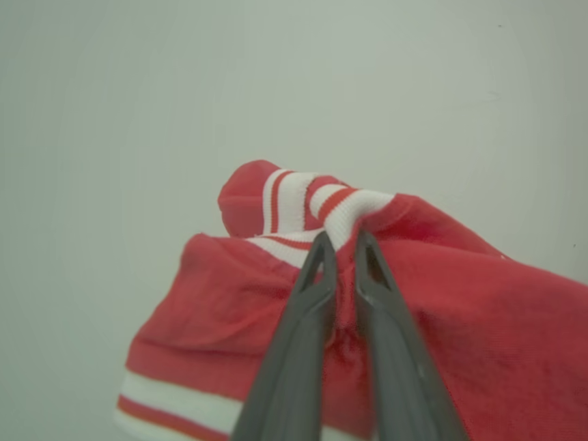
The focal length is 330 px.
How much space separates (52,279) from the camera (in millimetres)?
410

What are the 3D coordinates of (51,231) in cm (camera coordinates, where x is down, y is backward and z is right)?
(1.3, -41.7, -28.9)

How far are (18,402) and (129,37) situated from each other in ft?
1.514

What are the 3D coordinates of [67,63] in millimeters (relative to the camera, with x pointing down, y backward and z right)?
(-188, -416, -270)

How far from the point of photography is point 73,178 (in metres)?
0.426

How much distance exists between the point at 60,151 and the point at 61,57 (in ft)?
0.366

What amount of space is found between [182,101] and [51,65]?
5.92 inches

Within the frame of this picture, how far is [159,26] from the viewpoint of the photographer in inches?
17.19

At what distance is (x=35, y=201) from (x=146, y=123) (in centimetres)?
15.9

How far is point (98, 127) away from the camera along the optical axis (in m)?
0.427

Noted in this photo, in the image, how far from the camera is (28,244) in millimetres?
407

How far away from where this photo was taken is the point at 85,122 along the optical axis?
425 mm

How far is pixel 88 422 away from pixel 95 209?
0.865ft

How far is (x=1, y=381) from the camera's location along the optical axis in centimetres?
39.6

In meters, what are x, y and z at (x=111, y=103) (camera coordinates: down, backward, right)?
(-0.144, -0.428, -0.222)

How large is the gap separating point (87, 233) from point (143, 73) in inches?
8.32

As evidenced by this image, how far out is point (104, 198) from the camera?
430mm

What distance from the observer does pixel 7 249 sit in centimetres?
40.1
